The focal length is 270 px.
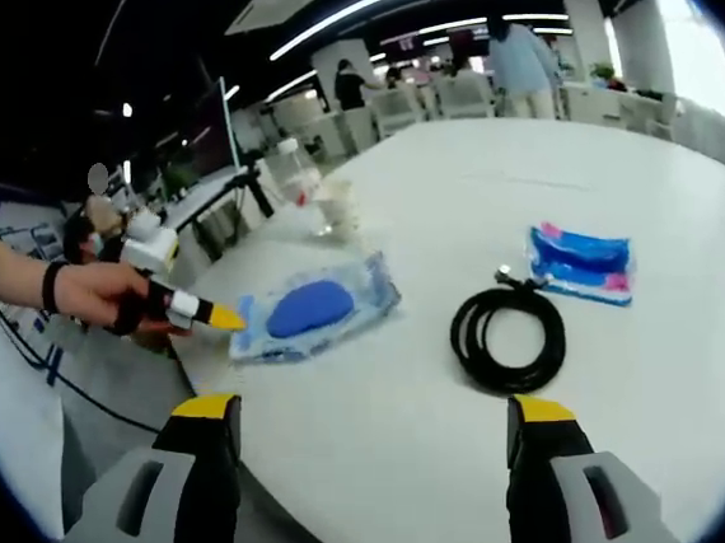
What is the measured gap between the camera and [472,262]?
29.8cm

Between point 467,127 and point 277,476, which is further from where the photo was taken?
point 467,127

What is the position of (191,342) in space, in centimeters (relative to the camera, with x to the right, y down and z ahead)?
(-27.7, 11.5, 36.2)

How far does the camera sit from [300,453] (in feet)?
0.616

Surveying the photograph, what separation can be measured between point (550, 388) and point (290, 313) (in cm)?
28.4

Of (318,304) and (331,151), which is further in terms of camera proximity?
(331,151)

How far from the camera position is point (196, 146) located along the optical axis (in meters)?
0.635

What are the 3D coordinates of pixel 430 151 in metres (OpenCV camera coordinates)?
(0.185, -0.326, 0.668)

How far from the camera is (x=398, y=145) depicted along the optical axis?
81.8 cm

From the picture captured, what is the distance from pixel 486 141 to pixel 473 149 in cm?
7.4

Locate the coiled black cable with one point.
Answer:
(509, 342)

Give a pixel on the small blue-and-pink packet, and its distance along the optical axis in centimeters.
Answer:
(581,263), 21.8 centimeters

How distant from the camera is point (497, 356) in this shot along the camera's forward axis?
20.1 centimetres

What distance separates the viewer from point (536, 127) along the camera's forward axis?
0.638 metres

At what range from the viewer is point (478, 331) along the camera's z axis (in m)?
0.227

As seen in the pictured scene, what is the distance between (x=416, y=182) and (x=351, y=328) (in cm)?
36.9

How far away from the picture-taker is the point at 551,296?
0.728ft

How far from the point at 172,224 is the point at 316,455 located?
1.845ft

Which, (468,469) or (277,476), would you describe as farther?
(277,476)
